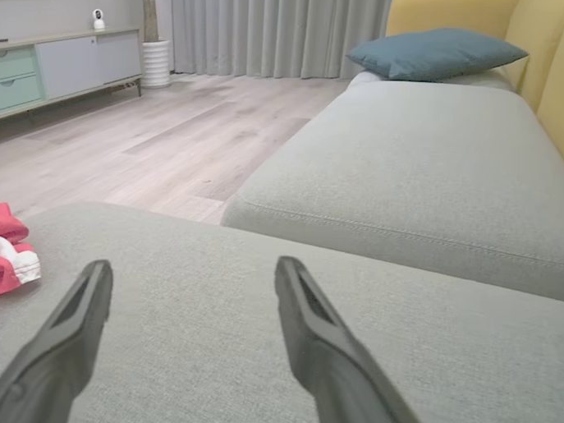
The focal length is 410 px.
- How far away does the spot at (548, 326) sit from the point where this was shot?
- 39.5cm
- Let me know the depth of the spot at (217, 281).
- 41.0cm
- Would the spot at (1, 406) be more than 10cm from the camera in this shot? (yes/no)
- no
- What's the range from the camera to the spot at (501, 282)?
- 59.3cm
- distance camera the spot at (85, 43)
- 249.0cm
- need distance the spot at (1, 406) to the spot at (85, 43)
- 295.4cm
